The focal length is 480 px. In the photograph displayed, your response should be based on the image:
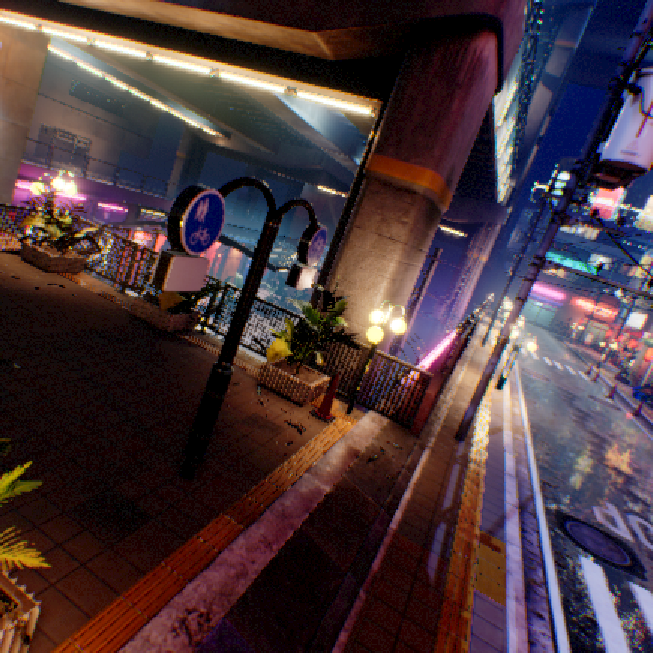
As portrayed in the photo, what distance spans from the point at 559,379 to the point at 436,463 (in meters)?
20.5

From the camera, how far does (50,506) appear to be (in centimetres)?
435

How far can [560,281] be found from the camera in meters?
67.3

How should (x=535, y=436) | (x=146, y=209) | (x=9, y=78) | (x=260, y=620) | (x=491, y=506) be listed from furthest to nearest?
(x=146, y=209)
(x=9, y=78)
(x=535, y=436)
(x=491, y=506)
(x=260, y=620)

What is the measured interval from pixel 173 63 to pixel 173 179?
38.6 meters

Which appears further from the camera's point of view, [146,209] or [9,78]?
[146,209]

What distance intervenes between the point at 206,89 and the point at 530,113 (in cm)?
2478

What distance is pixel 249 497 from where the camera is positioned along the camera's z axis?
5.65 meters

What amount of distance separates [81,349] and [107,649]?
17.5ft

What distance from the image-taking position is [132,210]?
1034 inches

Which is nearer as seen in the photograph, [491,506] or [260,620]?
[260,620]

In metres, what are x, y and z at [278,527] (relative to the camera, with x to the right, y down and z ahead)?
(-0.54, 2.14, 5.26)

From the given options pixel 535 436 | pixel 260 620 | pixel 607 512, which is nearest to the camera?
pixel 260 620

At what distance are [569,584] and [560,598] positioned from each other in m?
0.53

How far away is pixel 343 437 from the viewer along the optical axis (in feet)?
26.6

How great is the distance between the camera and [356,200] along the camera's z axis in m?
10.4

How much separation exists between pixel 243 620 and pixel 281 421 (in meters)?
4.01

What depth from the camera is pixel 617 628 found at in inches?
269

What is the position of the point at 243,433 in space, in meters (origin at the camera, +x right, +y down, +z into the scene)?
(-1.24, 1.55, 7.08)

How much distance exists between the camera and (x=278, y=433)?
751cm

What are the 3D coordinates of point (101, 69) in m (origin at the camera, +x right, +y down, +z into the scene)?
(-15.05, -17.15, 30.03)

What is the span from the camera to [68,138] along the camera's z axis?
49.3 meters

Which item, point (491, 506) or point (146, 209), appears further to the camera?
point (146, 209)
